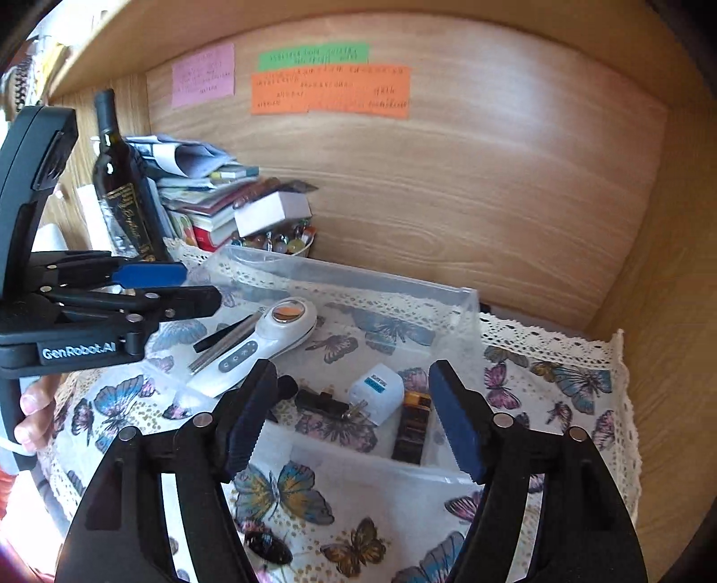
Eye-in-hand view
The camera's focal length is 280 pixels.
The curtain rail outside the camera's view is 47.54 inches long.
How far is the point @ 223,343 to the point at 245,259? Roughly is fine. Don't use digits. Four inches
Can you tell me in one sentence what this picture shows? A clear plastic bin holding a few small gadgets sits on a butterfly-patterned cloth, with black gripper jaws in the foreground and another gripper at the left.
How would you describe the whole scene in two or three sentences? A transparent bin with small items, including a white handheld device, rests on a lace-edged cloth printed with butterflies. Behind it are a dark bottle, a pile of books and papers, and a wood-grain panel with colourful handwritten notes stuck to it. Black gripper jaws reach in from the bottom, and a hand is partly visible at the left near a second gripper.
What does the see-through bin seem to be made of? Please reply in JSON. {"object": "see-through bin", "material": "clear plastic"}
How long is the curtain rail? 47.54 inches
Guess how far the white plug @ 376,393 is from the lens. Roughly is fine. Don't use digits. Seven inches
